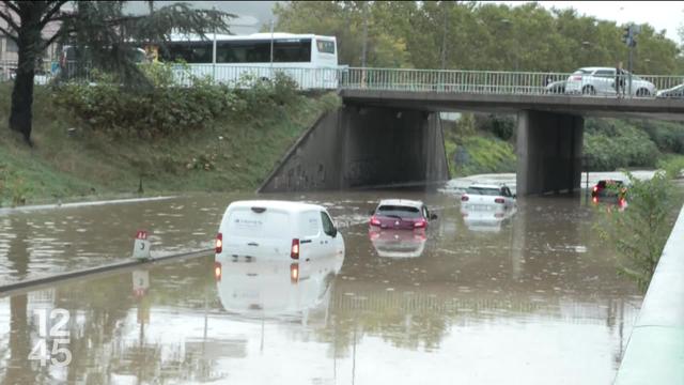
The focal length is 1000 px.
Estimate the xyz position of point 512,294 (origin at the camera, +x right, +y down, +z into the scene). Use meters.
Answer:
(3.22, 1.93, 18.80)

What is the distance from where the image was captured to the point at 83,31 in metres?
41.7

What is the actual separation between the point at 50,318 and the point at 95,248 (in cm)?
937

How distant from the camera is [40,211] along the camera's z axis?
32594 mm

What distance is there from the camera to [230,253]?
20.6 metres

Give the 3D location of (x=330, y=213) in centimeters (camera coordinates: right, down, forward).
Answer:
(-44, 82, 3909)

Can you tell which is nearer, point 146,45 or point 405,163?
point 146,45

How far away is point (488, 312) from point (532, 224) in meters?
23.3

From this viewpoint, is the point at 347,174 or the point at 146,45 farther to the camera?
the point at 347,174

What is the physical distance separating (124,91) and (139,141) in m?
4.04

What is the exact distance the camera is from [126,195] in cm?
4178

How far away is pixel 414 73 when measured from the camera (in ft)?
230

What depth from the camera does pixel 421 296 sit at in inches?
709

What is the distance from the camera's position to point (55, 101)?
4825 cm

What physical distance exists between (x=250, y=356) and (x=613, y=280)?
40.9 feet

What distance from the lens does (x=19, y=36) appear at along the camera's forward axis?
41750mm

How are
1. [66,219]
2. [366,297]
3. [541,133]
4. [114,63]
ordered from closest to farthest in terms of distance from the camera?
1. [366,297]
2. [66,219]
3. [114,63]
4. [541,133]

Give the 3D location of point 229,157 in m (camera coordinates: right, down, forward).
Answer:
(-5.61, -1.73, 49.53)

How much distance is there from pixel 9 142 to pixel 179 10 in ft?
30.1

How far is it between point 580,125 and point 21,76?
1771 inches

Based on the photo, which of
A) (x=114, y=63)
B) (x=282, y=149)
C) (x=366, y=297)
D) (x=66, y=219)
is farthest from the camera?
(x=282, y=149)

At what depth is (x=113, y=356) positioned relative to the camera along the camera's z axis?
37.8ft

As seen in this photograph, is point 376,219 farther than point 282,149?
No
